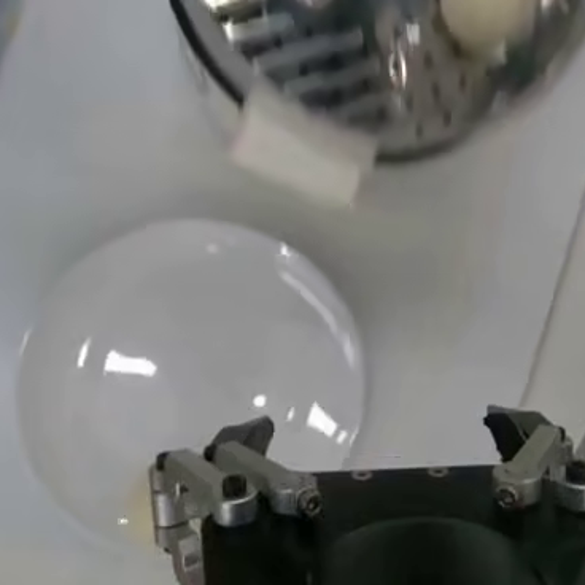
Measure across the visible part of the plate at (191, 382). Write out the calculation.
Actual size: about 31.2 cm
Edge pixels: (25, 426), (347, 308)
Size in the image = sqrt((347 - 25)^2 + (426 - 308)^2) = 343 px
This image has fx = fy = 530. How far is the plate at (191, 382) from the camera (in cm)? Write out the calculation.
Distance = focal length * actual size / size in the image = 530 * 31.2 / 343 = 48.2 cm
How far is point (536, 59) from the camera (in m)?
0.374
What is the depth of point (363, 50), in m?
0.379
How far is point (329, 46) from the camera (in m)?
0.373
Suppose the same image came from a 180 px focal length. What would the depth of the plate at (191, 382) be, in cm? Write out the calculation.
Distance = focal length * actual size / size in the image = 180 * 31.2 / 343 = 16.4 cm
